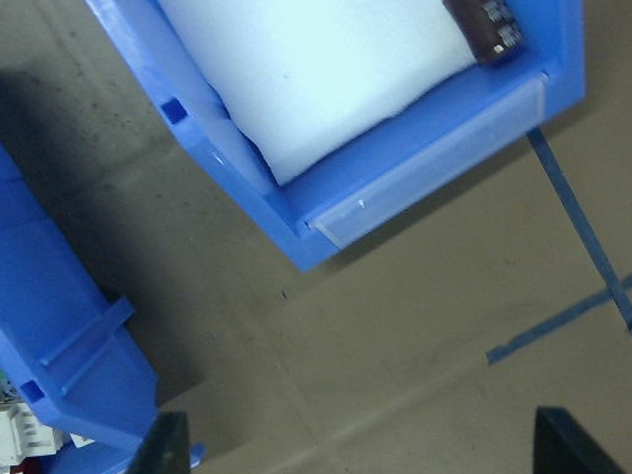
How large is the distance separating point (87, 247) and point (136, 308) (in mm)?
53

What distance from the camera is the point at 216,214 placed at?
377mm

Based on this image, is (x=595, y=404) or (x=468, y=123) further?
(x=595, y=404)

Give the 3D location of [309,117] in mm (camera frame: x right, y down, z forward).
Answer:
(-4, -73, 344)

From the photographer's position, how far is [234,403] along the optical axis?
404 millimetres

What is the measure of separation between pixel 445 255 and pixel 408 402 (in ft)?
0.354

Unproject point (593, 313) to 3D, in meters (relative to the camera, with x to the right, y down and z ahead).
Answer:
(0.190, 0.052, 0.387)

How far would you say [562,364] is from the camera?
0.394 metres

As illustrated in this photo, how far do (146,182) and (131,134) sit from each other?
32 mm

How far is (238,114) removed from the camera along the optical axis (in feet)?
1.125

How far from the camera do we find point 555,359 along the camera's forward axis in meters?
0.393

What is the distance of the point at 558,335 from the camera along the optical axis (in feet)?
1.279

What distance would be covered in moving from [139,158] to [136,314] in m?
0.108

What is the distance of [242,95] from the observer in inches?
13.44

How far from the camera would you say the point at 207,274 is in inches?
15.16

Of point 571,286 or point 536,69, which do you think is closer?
point 536,69

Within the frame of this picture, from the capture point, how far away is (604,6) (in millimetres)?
347

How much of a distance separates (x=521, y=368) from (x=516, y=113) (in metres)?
0.184

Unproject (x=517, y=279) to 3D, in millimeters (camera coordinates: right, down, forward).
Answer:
(136, 28, 383)

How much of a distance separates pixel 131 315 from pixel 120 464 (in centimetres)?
9.5
